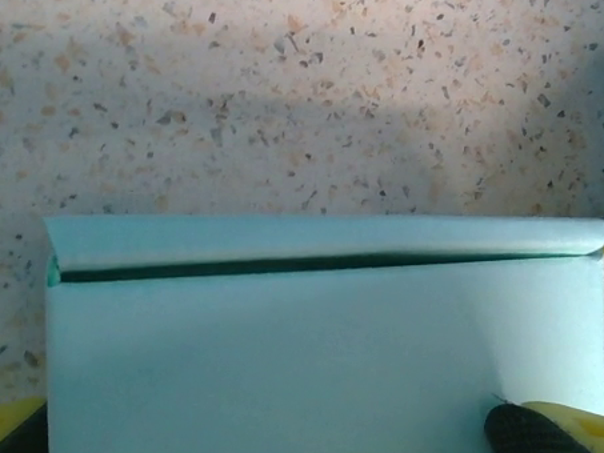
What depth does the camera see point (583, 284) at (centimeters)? 10.6 cm.
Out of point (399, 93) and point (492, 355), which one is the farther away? It's point (399, 93).
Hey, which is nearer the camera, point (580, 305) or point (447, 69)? Point (580, 305), it seems.
